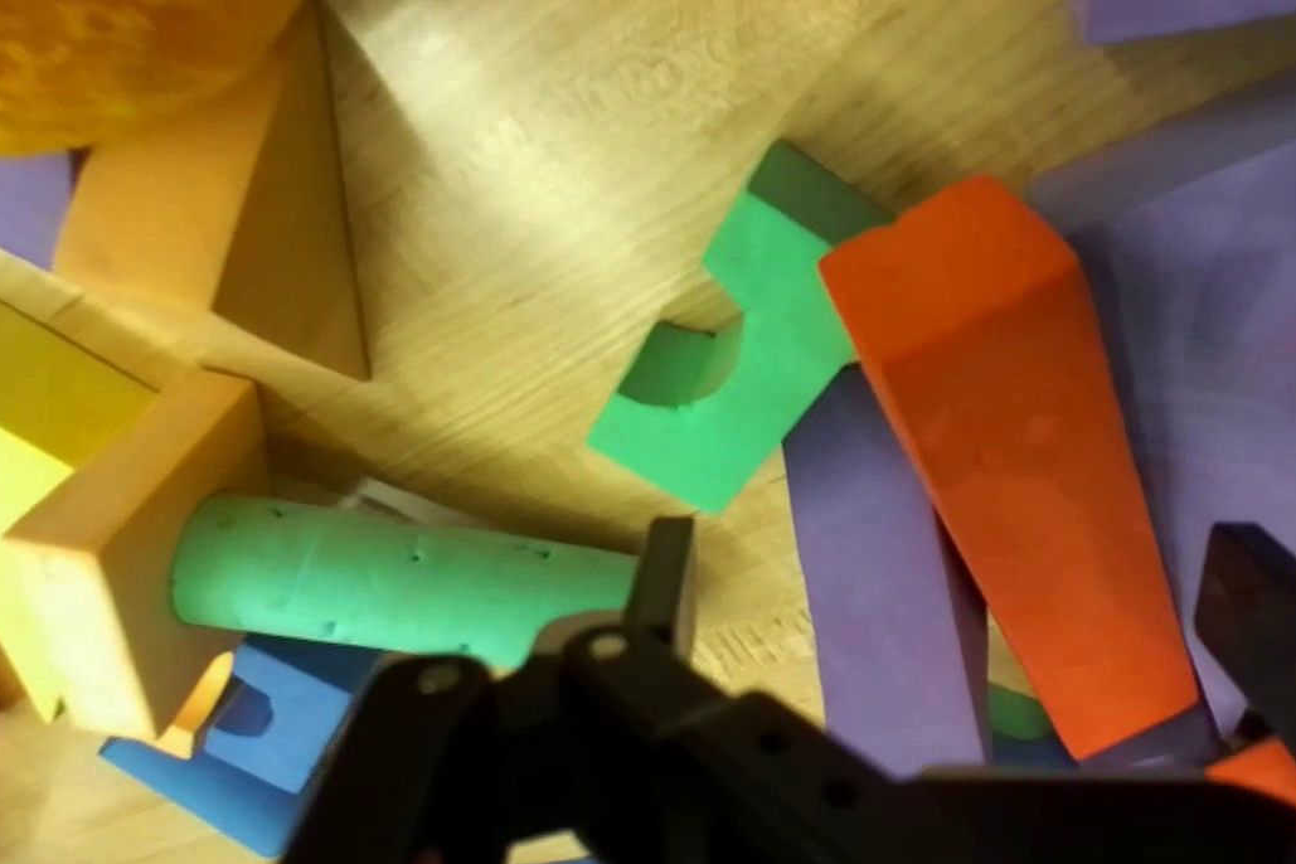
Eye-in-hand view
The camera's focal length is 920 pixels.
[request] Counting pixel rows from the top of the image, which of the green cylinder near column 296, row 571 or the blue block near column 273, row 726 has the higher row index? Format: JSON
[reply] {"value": "the blue block"}
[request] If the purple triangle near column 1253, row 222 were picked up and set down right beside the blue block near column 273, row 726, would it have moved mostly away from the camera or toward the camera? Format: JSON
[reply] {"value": "away from the camera"}
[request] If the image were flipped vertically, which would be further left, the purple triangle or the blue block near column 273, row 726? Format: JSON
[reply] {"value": "the blue block"}
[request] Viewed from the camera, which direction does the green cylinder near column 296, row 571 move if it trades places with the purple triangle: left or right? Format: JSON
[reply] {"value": "right"}
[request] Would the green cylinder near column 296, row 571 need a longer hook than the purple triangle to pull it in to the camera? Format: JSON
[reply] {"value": "yes"}
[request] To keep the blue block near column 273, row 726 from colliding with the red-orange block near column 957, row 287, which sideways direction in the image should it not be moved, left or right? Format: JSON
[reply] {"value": "right"}
